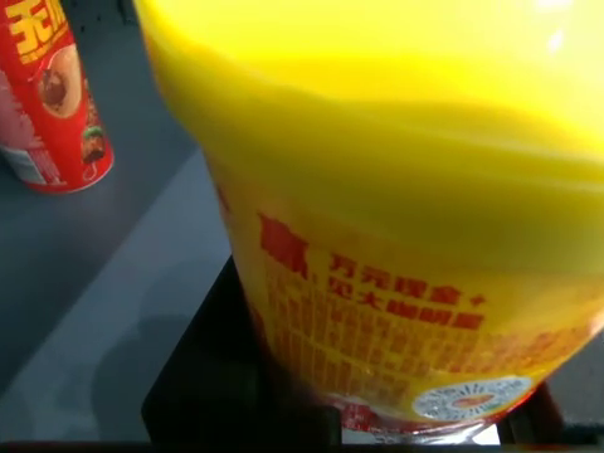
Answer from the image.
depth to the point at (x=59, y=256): 279 mm
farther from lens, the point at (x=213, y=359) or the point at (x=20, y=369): the point at (x=20, y=369)
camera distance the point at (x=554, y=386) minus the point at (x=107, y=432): -149 mm
